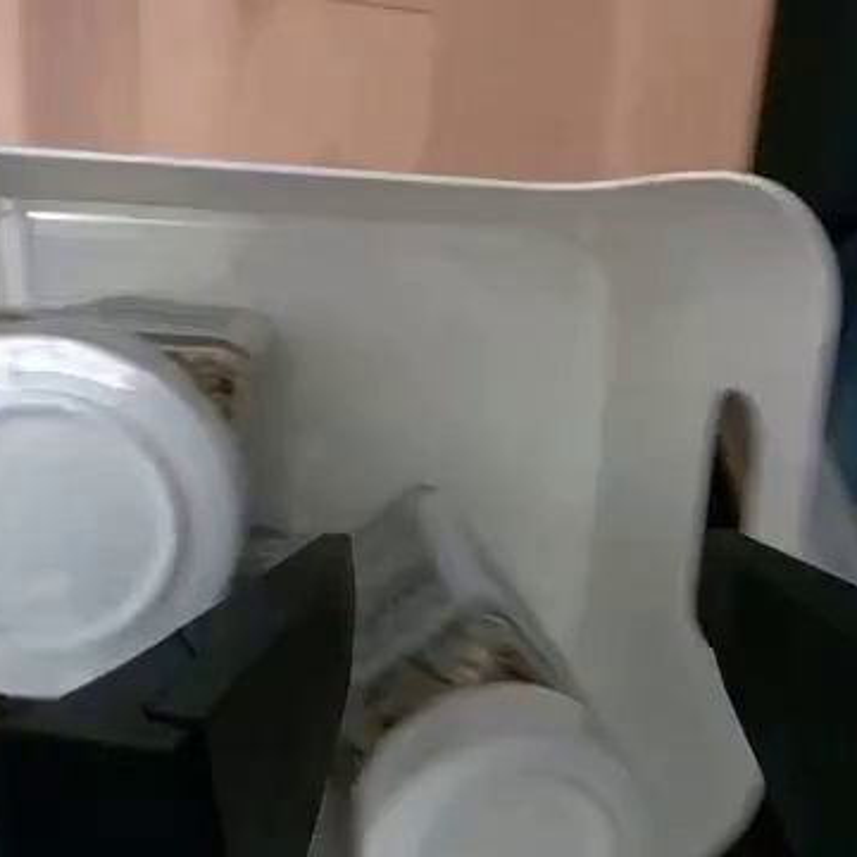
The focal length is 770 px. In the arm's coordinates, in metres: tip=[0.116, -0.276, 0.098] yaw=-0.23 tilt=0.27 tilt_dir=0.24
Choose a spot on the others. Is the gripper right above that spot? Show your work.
Others: at (36, 515)
Spot straight below the gripper: (394, 425)
Error right in the image ~ -0.059 m
Error up in the image ~ 0.015 m, after correcting for the viewing angle (in raw pixels, the point is below the landing spot)
Image right, in the arm's axes = (cos(yaw), sin(yaw)) = (cos(-0.23), sin(-0.23)) = (0.974, -0.228)
Image up, in the arm's axes = (-sin(yaw), cos(yaw)) = (0.228, 0.974)
Move = error right * image right + error up * image up = -0.059 * (0.974, -0.228) + 0.015 * (0.228, 0.974) = (-0.054, 0.028) m
Goal = tip + move = (0.116, -0.276) + (-0.054, 0.028) = (0.062, -0.248) m
Length of the move = sqrt((-0.054)**2 + 0.028**2) = 0.061 m
Lined up (within 0.02 m)? 0.061 >= 0.02, so no
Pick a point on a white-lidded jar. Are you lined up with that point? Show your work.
White-lidded jar: at (477, 751)
Spot straight below the gripper: (394, 425)
Error right in the image ~ -0.010 m, after correcting for the viewing angle (in raw pixels, the point is right of the landing spot)
Error up in the image ~ -0.016 m
Image right, in the arm's axes = (cos(yaw), sin(yaw)) = (cos(-0.23), sin(-0.23)) = (0.974, -0.228)
Image up, in the arm's axes = (-sin(yaw), cos(yaw)) = (0.228, 0.974)
Move = error right * image right + error up * image up = -0.010 * (0.974, -0.228) + (-0.016) * (0.228, 0.974) = (-0.013, -0.013) m
Goal = tip + move = (0.116, -0.276) + (-0.013, -0.013) = (0.103, -0.289) m
Length of the move = sqrt((-0.013)**2 + (-0.013)**2) = 0.018 m
Lined up (within 0.02 m)? 0.018 < 0.02, so yes
